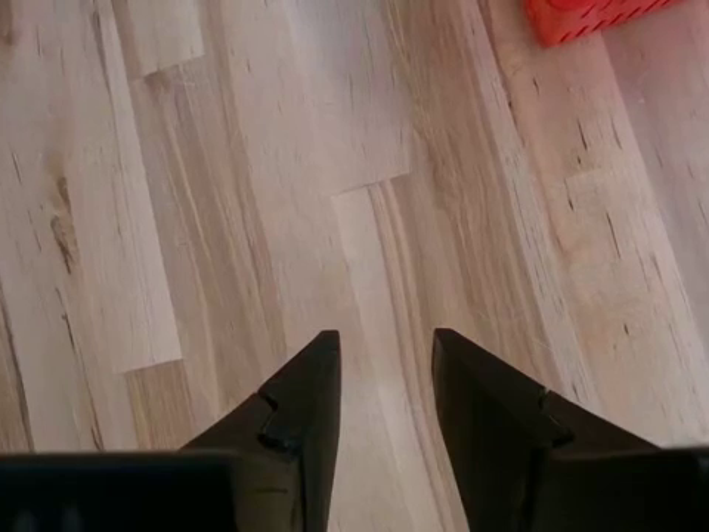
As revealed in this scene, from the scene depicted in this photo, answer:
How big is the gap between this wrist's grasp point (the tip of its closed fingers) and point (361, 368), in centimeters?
11.1

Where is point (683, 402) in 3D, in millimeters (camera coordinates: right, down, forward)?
(135, 56, 197)

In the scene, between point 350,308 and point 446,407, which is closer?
point 446,407

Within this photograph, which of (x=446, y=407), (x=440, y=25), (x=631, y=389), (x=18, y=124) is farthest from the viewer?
(x=18, y=124)

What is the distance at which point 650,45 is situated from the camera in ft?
0.690

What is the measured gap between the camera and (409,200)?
22.0 centimetres

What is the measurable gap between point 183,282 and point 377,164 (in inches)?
4.29

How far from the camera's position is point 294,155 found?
0.229 m

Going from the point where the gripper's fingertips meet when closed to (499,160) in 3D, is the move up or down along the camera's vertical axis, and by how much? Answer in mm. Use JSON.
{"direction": "up", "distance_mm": 66}

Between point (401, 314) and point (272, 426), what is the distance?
0.156 m

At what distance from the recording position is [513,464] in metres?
0.066

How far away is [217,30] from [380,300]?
158 millimetres

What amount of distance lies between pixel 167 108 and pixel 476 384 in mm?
222

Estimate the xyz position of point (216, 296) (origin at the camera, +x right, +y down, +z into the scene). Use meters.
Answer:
(-0.066, 0.015, 0.230)

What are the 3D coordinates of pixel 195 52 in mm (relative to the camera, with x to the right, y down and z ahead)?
(-80, -108, 241)

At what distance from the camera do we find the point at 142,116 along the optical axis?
0.243 m

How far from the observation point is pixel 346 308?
22.0cm

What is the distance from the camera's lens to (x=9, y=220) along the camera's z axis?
249mm

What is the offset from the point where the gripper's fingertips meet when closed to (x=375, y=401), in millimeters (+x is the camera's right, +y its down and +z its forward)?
(1, 41, 106)

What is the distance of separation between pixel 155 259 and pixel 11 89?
129 mm

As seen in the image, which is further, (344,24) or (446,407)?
(344,24)

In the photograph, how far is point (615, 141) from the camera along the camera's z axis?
209mm

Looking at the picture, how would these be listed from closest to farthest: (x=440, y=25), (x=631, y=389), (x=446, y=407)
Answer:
1. (x=446, y=407)
2. (x=631, y=389)
3. (x=440, y=25)

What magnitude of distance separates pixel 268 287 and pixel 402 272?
0.063 metres

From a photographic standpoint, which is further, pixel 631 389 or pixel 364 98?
pixel 364 98

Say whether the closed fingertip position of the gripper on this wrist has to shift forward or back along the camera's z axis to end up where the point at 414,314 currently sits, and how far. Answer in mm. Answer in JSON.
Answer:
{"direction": "forward", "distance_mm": 106}

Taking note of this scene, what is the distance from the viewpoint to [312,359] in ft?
0.288
